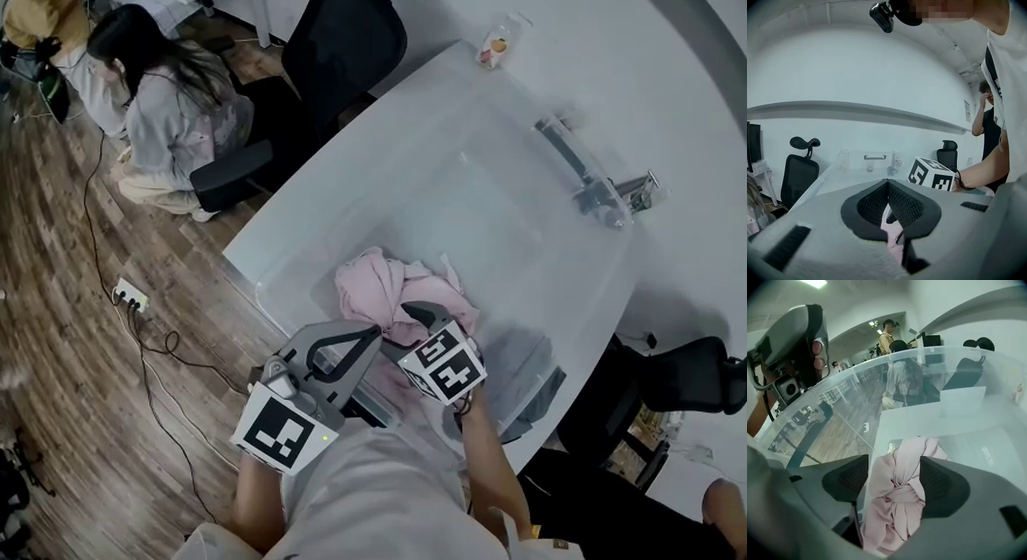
distance from camera to the spot at <948, 427> (millimetres)	268
farther one between the spot at <966, 435> and the spot at <942, 474>	spot at <966, 435>
camera depth of the spot at <970, 438> (millimetres)	215
the spot at <942, 475> distance from viewpoint (millimetres)	48
the spot at <928, 371> distance to camera (millimetres)	190
